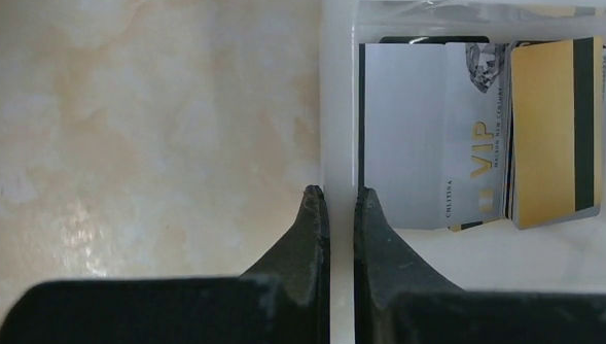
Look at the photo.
Prompt: Which has the larger distance to the camera, the spot at pixel (392, 241) or the spot at pixel (260, 239)?
Response: The spot at pixel (260, 239), it's more distant.

Prompt: How far from the camera would you say the spot at pixel (187, 244) is in cm?
Response: It's roughly 21.4cm from the lens.

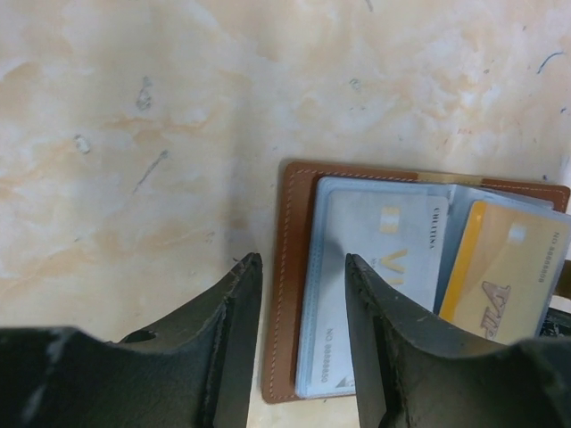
Prompt: How far from the camera would you say the spot at pixel (269, 89) is in cm?
Response: It's roughly 14.3cm from the lens.

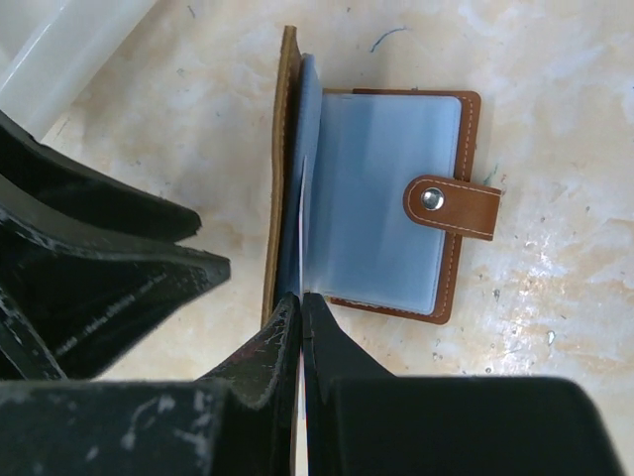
Prompt: How far from the camera would you say the spot at pixel (501, 21) is in cm?
Response: It's roughly 18.6cm from the lens.

